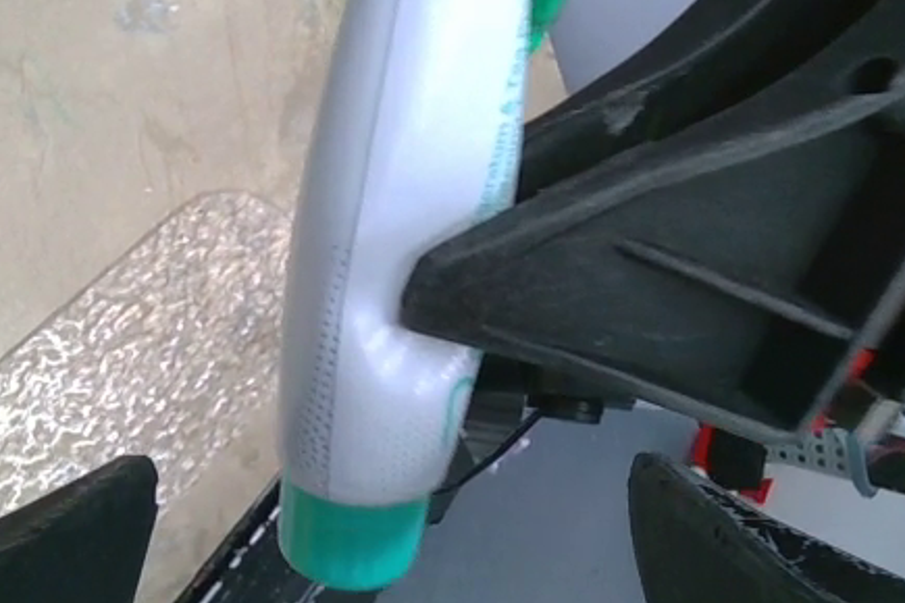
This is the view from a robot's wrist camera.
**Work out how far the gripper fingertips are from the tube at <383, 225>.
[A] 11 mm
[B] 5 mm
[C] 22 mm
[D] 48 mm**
D

